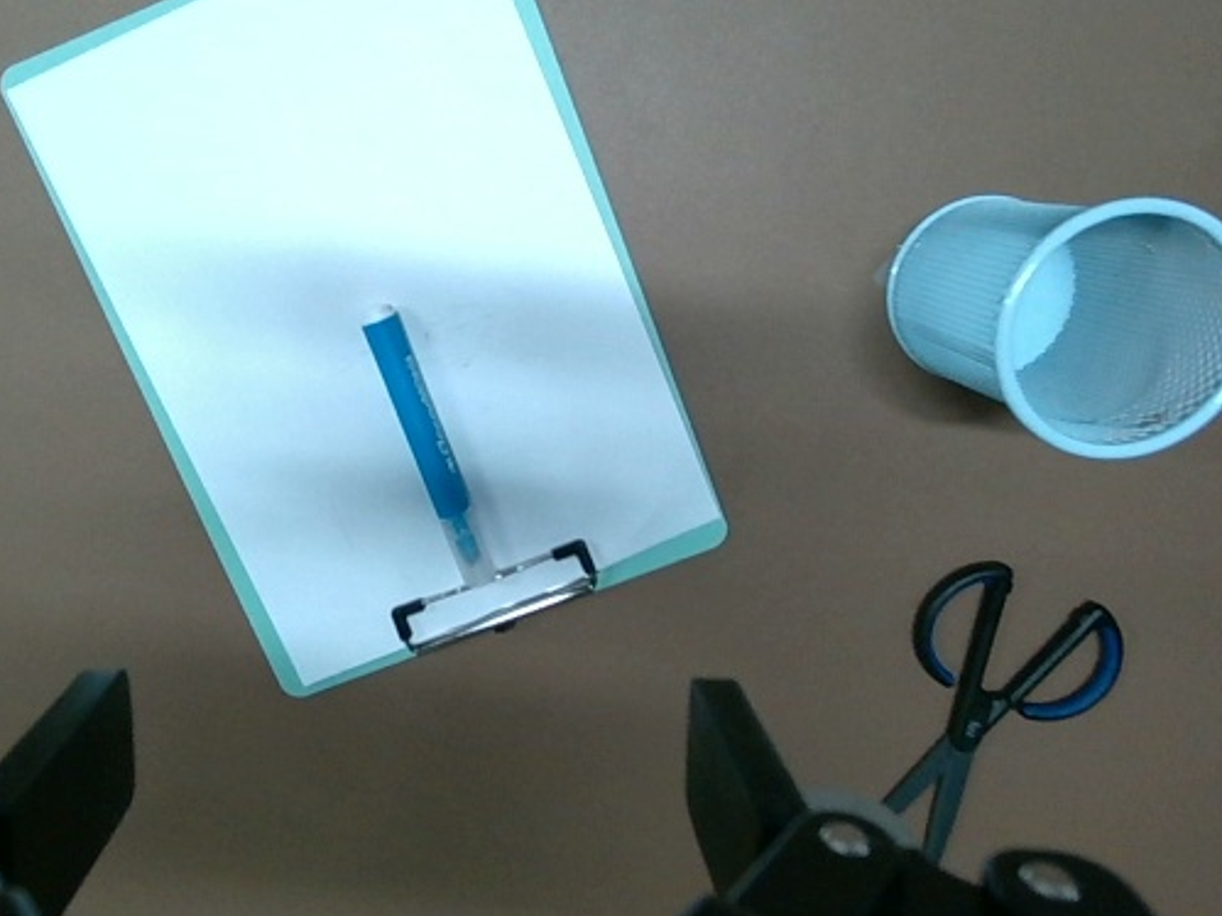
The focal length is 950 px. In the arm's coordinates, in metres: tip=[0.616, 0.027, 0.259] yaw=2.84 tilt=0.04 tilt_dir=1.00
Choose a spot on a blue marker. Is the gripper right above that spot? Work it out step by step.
Blue marker: pixel (385, 329)
Where the gripper would land: (457, 399)
Gap right in the picture ≈ -0.029 m
Gap up in the picture ≈ 0.034 m
Picture right, in the arm's axes = (cos(yaw), sin(yaw)) = (cos(2.84), sin(2.84)) = (-0.955, 0.297)
Picture up, in the arm's axes = (-sin(yaw), cos(yaw)) = (-0.297, -0.955)
Move = gap right · picture right + gap up · picture up = -0.029 · (-0.955, 0.297) + 0.034 · (-0.297, -0.955) = (0.018, -0.041) m
Target = tip + move = (0.616, 0.027) + (0.018, -0.041) = (0.634, -0.014) m
Distance to move = √(0.018² + (-0.041)²) = 0.045 m
Lined up (within 0.02 m)? 0.045 ≥ 0.02, so no
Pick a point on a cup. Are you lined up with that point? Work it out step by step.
Cup: pixel (1103, 322)
Where the gripper would land: (457, 399)
Gap right in the picture ≈ 0.266 m
Gap up in the picture ≈ 0.036 m
Picture right, in the arm's axes = (cos(yaw), sin(yaw)) = (cos(2.84), sin(2.84)) = (-0.955, 0.297)
Picture up, in the arm's axes = (-sin(yaw), cos(yaw)) = (-0.297, -0.955)
Move = gap right · picture right + gap up · picture up = 0.266 · (-0.955, 0.297) + 0.036 · (-0.297, -0.955) = (-0.265, 0.045) m
Target = tip + move = (0.616, 0.027) + (-0.265, 0.045) = (0.351, 0.072) m
Distance to move = √((-0.265)² + 0.045²) = 0.269 m
Lined up (within 0.02 m)? 0.269 ≥ 0.02, so no
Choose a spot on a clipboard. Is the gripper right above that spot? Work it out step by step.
Clipboard: pixel (331, 133)
Where the gripper would land: (457, 399)
Gap right in the picture ≈ -0.051 m
Gap up in the picture ≈ 0.116 m
Picture right, in the arm's axes = (cos(yaw), sin(yaw)) = (cos(2.84), sin(2.84)) = (-0.955, 0.297)
Picture up, in the arm's axes = (-sin(yaw), cos(yaw)) = (-0.297, -0.955)
Move = gap right · picture right + gap up · picture up = -0.051 · (-0.955, 0.297) + 0.116 · (-0.297, -0.955) = (0.014, -0.126) m
Target = tip + move = (0.616, 0.027) + (0.014, -0.126) = (0.630, -0.099) m
Distance to move = √(0.014² + (-0.126)²) = 0.127 m
Lined up (within 0.02 m)? 0.127 ≥ 0.02, so no
